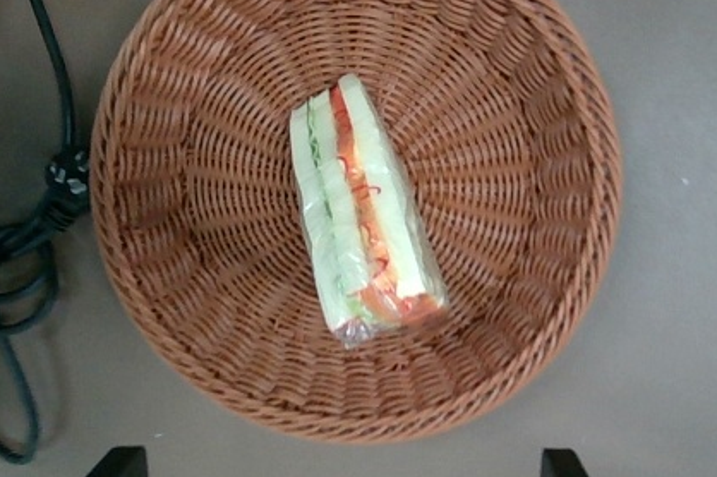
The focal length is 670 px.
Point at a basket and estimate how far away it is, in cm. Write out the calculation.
Position in the image: (187, 81)
Edges: (132, 29), (575, 324)
Size in pixels = √((575 − 132)² + (324 − 29)²) = 532 px
Physical size ≈ 28.8 cm
Distance = focal length × physical size / size in pixels = 670 × 28.8 / 532 = 36.3 cm
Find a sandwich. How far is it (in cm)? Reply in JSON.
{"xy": [361, 215], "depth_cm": 32.3}
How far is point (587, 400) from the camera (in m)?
0.43
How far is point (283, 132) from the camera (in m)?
0.40
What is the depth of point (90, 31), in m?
0.41
